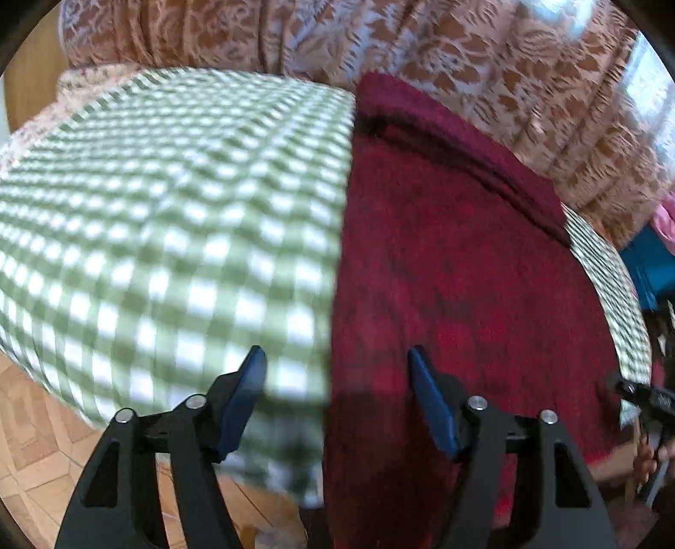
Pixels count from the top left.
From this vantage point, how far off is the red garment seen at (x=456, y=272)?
around 16.7 centimeters

